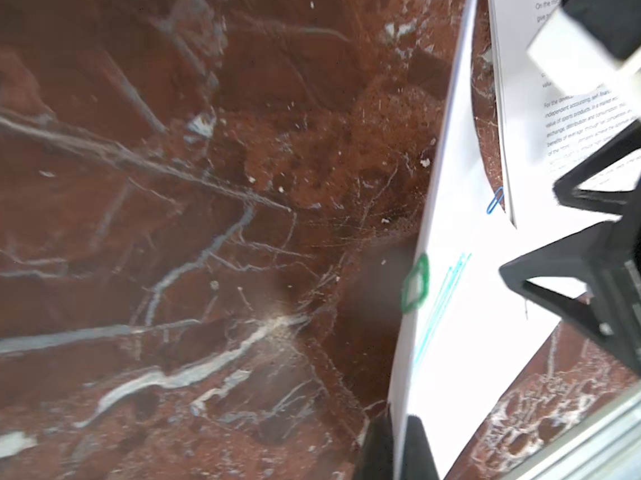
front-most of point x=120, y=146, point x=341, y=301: Point x=120, y=146
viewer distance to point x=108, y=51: 7.2 inches
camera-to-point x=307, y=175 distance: 8.4 inches
